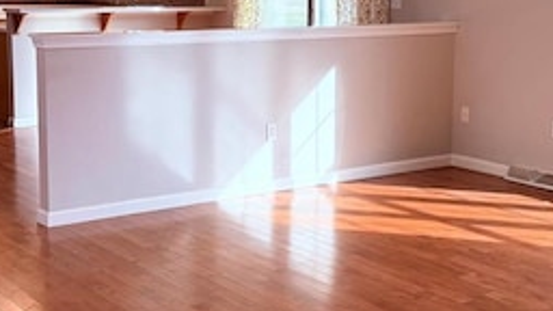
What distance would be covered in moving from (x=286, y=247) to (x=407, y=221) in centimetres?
86

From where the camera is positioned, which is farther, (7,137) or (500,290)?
(7,137)

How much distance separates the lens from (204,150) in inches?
218

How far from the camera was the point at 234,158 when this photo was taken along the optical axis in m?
5.69

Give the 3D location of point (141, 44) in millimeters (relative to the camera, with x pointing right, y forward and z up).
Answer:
(-769, 5181, 634)

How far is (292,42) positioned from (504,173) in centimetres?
178

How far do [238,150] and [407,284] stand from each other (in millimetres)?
1853

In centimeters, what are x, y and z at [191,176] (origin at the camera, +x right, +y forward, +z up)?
(-51, 552, -12)

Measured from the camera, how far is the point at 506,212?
541 cm

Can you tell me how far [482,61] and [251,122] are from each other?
1.79 m

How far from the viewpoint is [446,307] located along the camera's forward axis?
3.87 metres

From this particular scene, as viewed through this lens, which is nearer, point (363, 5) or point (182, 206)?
point (182, 206)

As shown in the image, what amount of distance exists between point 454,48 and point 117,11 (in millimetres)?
3147

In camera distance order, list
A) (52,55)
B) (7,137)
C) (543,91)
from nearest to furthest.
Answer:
(52,55) → (543,91) → (7,137)

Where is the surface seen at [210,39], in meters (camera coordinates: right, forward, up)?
(-0.40, 5.49, 0.70)

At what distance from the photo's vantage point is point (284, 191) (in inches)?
232

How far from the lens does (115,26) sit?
8.27 meters

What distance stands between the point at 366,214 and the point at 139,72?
155 cm

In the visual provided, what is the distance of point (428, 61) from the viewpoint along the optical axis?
6501mm

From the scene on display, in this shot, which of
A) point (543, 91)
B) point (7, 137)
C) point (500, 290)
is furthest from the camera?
point (7, 137)

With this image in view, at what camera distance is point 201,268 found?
171 inches

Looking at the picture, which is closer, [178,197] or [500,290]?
[500,290]

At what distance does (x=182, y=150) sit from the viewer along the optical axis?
546 centimetres
